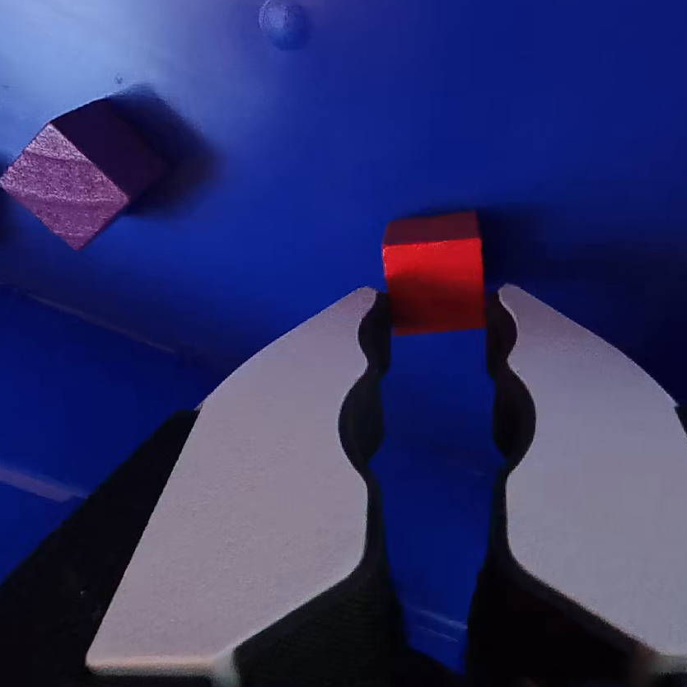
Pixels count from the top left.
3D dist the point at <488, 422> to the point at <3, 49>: 14 centimetres
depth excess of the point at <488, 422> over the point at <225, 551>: 10 centimetres
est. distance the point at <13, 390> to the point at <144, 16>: 9 centimetres
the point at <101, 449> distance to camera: 16 centimetres
